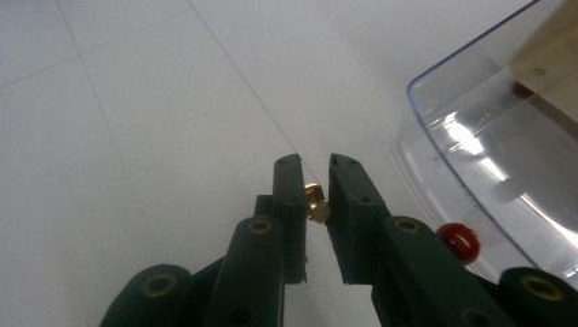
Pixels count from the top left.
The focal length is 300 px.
Give me the depth of the surface at (x=62, y=286). In inches, please. Round it. Format: JSON
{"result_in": 6}
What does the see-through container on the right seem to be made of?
Clear plastic
Between the surface at (x=554, y=41) and the red knob near (x=461, y=241), which is at greater depth? Format: JSON
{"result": "surface at (x=554, y=41)"}
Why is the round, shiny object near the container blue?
It's red, not blue.
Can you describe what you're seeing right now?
My dark gripper fingers are around a small brass-coloured object above a pale surface marked with thin lines, with a clear container and a shiny red ball-like object to the right.
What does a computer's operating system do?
It manages the computer's hardware and lets other programs run on it.
